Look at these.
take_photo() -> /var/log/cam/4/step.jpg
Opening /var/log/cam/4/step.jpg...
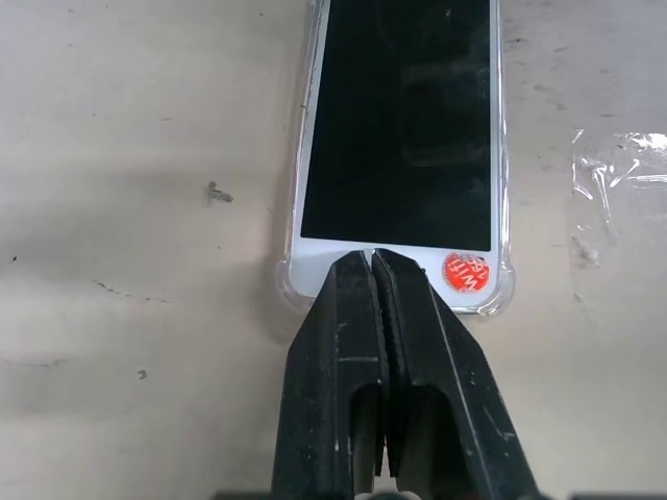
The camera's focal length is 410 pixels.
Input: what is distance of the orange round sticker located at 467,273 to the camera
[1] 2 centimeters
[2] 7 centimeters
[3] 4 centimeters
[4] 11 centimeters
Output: [4] 11 centimeters
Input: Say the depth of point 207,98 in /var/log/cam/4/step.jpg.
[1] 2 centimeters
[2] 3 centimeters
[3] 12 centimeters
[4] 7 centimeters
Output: [3] 12 centimeters
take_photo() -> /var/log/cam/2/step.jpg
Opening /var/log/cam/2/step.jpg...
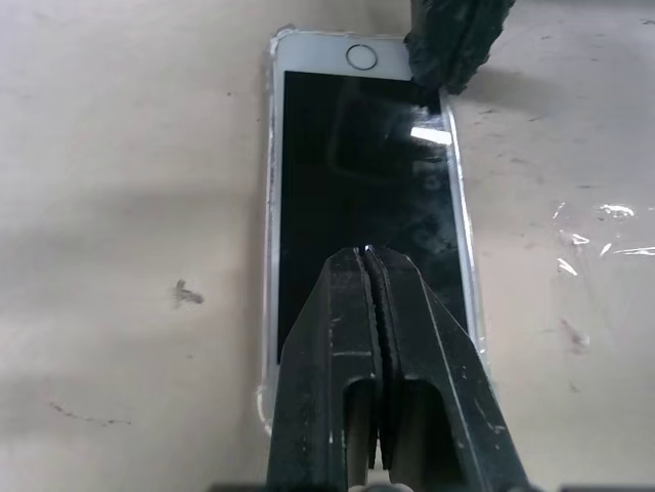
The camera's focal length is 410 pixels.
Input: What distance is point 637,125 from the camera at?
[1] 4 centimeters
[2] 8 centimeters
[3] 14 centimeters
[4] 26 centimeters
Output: [3] 14 centimeters
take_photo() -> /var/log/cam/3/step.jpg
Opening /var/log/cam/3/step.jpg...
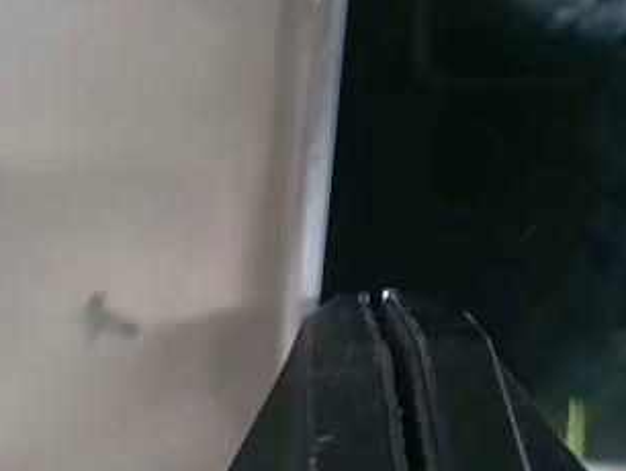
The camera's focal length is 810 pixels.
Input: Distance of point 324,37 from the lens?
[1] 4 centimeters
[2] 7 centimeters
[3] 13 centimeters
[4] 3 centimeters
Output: [3] 13 centimeters
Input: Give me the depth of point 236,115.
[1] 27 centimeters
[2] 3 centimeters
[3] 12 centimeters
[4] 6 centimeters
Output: [3] 12 centimeters
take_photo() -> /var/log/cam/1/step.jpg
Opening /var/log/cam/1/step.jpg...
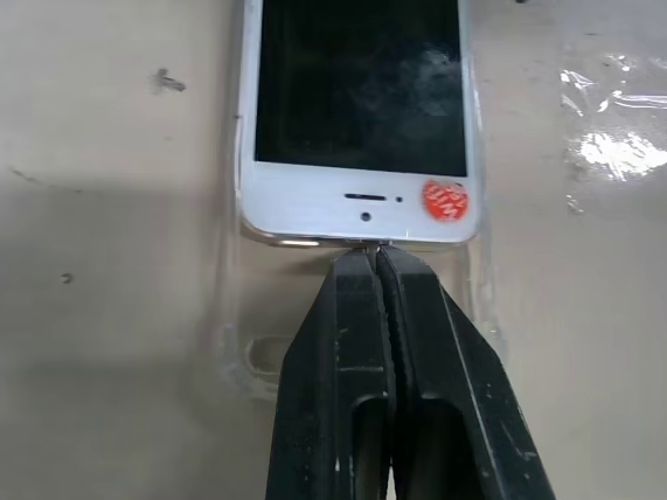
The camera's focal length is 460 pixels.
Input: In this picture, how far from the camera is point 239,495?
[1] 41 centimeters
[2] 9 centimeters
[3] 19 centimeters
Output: [2] 9 centimeters
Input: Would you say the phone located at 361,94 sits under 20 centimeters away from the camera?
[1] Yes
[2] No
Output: [1] Yes
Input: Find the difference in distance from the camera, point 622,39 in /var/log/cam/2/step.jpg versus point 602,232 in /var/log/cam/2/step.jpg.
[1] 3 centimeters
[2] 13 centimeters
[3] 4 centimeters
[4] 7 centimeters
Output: [1] 3 centimeters
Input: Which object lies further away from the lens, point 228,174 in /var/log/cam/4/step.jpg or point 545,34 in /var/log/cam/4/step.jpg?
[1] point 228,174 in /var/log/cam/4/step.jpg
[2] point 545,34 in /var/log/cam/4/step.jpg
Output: [2] point 545,34 in /var/log/cam/4/step.jpg
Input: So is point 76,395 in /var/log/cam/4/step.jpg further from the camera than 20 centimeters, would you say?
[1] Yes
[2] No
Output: [2] No
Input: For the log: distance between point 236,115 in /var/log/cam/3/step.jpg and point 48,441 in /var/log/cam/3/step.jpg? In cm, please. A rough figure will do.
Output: 5 centimeters
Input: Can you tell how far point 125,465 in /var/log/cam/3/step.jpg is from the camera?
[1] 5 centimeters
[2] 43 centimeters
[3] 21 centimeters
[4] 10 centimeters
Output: [4] 10 centimeters
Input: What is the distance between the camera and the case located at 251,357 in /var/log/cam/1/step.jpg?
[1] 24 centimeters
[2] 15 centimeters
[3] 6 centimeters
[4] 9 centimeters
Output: [4] 9 centimeters
